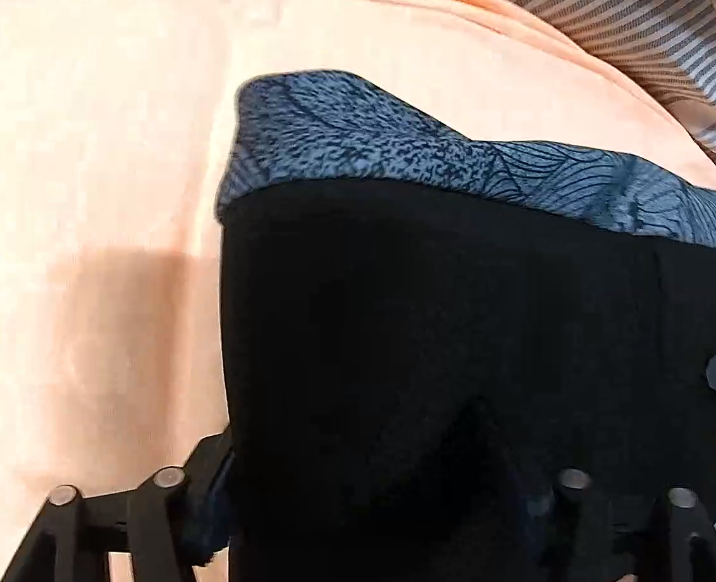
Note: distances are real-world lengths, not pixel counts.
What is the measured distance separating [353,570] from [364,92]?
0.441 feet

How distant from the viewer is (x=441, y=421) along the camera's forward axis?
0.309ft

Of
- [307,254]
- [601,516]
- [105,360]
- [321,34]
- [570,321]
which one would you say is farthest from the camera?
[321,34]

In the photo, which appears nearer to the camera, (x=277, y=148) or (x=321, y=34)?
(x=277, y=148)

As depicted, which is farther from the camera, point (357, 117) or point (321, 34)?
point (321, 34)

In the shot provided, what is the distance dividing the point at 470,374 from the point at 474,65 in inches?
7.97

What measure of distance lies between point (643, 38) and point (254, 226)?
1.021 ft

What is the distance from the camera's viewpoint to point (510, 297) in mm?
103

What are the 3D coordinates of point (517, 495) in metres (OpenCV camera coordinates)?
(0.037, 0.047, 0.076)

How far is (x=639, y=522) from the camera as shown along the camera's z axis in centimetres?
6.0

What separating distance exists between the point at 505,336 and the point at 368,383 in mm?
42

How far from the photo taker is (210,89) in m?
0.171

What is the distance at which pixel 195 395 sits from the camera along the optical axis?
156 millimetres

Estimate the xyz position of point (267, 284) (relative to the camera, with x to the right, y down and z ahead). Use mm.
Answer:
(-21, -1, 90)

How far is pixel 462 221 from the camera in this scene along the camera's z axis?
0.098m

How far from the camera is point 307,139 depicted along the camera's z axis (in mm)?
97

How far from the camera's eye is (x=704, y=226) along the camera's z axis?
0.428ft

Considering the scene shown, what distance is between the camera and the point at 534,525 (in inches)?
2.59

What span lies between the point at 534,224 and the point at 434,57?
6.17 inches

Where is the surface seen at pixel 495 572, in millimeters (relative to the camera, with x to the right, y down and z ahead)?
(43, 91, 96)

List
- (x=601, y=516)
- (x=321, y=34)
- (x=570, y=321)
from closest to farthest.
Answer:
(x=601, y=516) → (x=570, y=321) → (x=321, y=34)
